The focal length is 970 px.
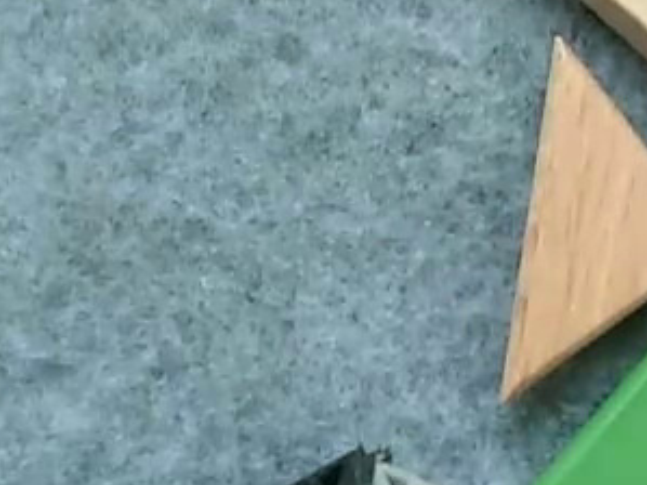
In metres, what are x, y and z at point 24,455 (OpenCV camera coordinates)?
(-0.042, 0.030, 0.140)

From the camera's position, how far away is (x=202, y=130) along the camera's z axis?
142 mm

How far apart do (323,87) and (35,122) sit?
42 mm

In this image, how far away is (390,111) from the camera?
0.14 metres

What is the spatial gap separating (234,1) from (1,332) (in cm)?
5.7

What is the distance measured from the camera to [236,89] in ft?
0.47

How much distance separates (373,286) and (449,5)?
0.132 ft

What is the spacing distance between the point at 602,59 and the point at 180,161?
0.06m

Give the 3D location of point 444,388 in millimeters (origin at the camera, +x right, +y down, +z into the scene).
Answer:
(16, 19, 128)

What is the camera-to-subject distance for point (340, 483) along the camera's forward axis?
0.12 meters

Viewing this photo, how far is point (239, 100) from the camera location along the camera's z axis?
14.2 centimetres

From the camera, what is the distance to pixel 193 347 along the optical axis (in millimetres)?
137

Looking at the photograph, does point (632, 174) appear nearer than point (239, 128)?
Yes

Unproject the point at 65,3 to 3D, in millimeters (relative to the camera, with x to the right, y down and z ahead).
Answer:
(-37, -34, 150)

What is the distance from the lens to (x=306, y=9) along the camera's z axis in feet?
0.47

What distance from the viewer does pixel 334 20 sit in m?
0.14

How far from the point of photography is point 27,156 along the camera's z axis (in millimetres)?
148
